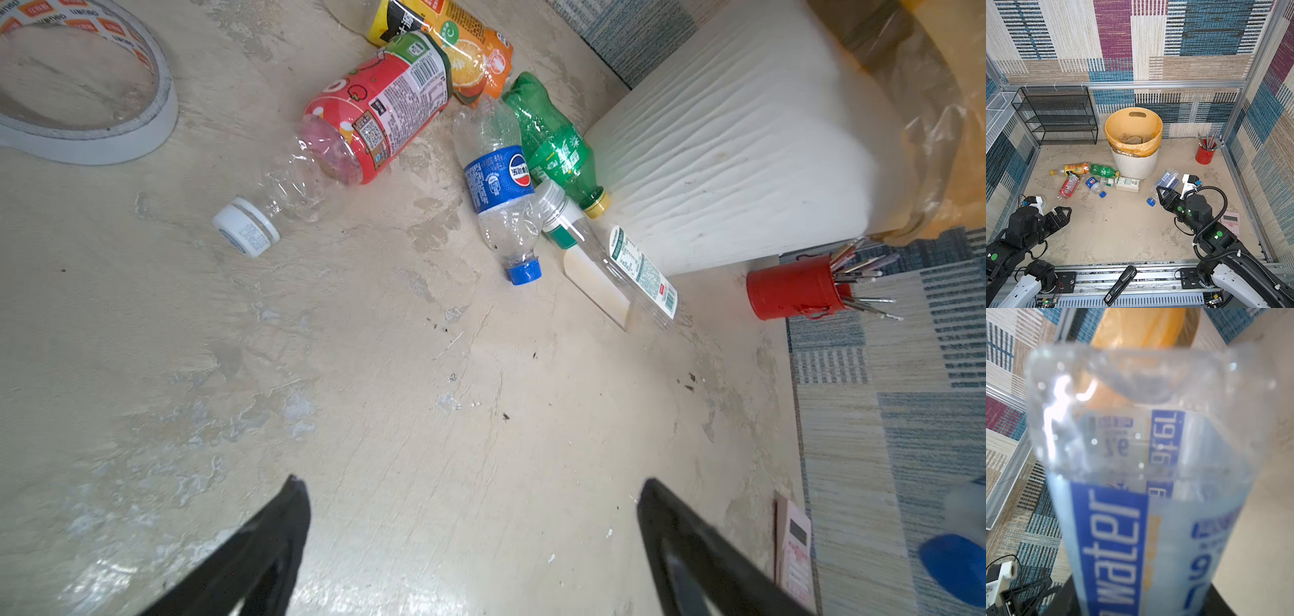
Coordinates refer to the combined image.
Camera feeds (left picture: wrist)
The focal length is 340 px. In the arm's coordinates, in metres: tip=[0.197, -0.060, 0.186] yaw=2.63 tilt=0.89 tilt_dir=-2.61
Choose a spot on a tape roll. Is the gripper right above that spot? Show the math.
Tape roll: pixel (79, 106)
Where the gripper would land: (334, 439)
Offset right in the image ≈ -0.160 m
Offset up in the image ≈ 0.180 m
Image right, in the arm's axes = (cos(yaw), sin(yaw)) = (cos(2.63), sin(2.63)) = (-0.872, 0.490)
Image up, in the arm's axes = (-sin(yaw), cos(yaw)) = (-0.490, -0.872)
Move = offset right × image right + offset up × image up = -0.160 × (-0.872, 0.490) + 0.180 × (-0.490, -0.872) = (0.051, -0.235) m
Target = tip + move = (0.197, -0.060) + (0.051, -0.235) = (0.248, -0.295) m
Length of the move = √(0.051² + (-0.235)²) = 0.240 m
Lined up (within 0.02 m)? 0.240 ≥ 0.02, so no
